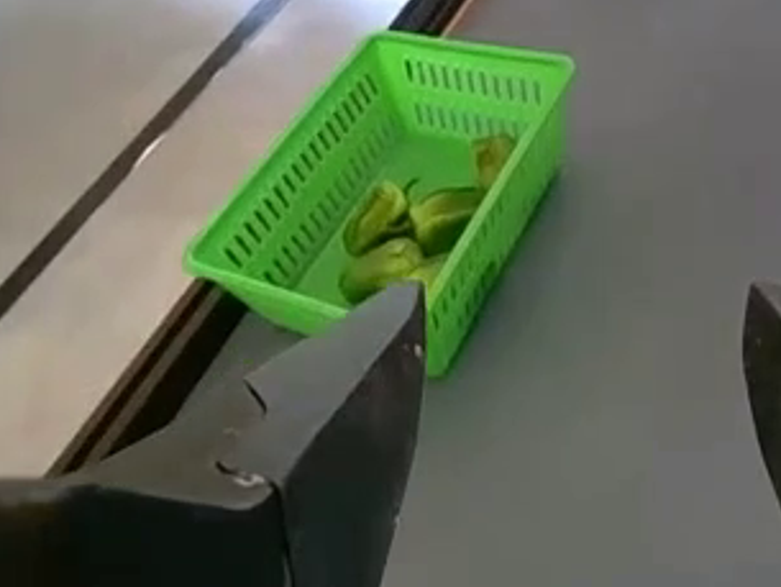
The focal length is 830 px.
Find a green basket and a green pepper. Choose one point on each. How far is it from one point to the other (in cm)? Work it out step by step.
Green basket: pixel (421, 96), depth ≈ 42.3 cm
Green pepper: pixel (375, 224), depth ≈ 37.3 cm
Gap across the image ≈ 6.4 cm
Depth gap = 42.3 - 37.3 = 5.0 cm
Total distance = sqrt(gap across the image^2 + depth gap^2) = sqrt(6.4^2 + 5.0^2) = 8.1 cm
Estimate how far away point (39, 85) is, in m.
2.259
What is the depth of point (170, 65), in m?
2.193
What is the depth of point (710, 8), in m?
0.470
